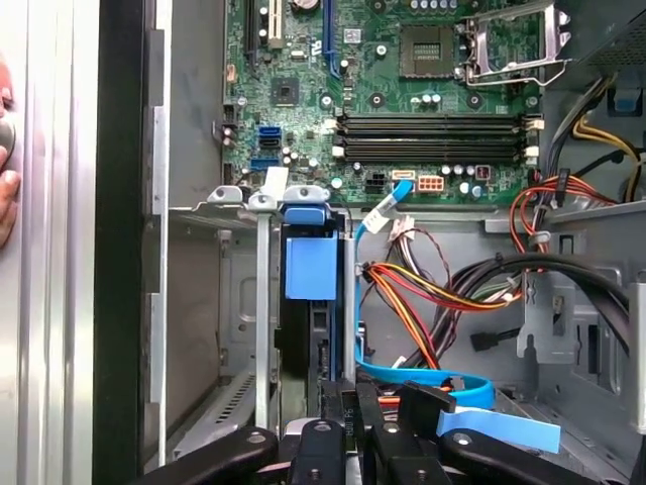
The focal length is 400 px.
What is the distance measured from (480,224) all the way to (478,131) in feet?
0.234

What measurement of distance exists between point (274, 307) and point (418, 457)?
0.097 m

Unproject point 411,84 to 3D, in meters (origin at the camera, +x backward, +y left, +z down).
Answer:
(-0.308, -0.068, -0.127)

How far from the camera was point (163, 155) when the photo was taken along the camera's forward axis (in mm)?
163

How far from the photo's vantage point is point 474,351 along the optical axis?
1.046 ft

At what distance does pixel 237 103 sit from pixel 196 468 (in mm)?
275

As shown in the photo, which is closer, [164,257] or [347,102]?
[164,257]

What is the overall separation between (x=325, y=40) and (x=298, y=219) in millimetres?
205

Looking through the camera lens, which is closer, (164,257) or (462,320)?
(164,257)

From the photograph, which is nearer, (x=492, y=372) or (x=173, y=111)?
(x=173, y=111)

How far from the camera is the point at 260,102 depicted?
31.2cm

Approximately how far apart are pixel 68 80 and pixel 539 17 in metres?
0.385

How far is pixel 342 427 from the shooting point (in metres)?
0.111

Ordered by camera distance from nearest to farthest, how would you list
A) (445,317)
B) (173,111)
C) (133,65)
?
1. (133,65)
2. (173,111)
3. (445,317)

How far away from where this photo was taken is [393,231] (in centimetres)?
30.9

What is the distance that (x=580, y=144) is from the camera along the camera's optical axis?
312mm

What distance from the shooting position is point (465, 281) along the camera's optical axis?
269mm

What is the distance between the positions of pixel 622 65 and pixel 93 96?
0.407 metres

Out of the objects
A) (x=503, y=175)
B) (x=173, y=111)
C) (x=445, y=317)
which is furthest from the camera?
(x=503, y=175)

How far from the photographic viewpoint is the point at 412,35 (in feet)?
1.008

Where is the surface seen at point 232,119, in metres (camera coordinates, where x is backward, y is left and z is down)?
(-0.305, 0.069, -0.098)

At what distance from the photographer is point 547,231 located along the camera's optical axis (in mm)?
269

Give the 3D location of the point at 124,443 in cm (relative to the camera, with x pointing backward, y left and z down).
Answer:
(-15.5, 7.8, 7.6)
